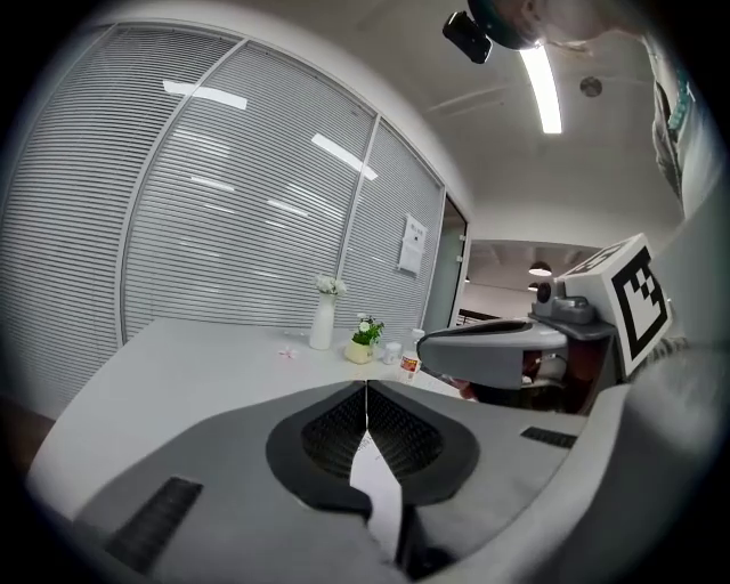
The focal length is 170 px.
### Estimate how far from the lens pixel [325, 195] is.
92.7 cm

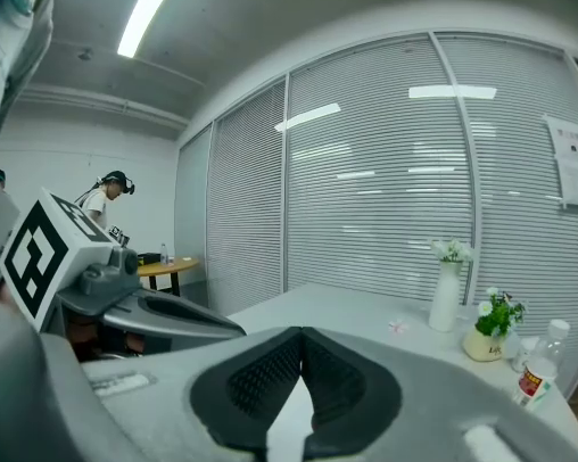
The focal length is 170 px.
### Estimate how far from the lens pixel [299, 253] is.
113.0 cm

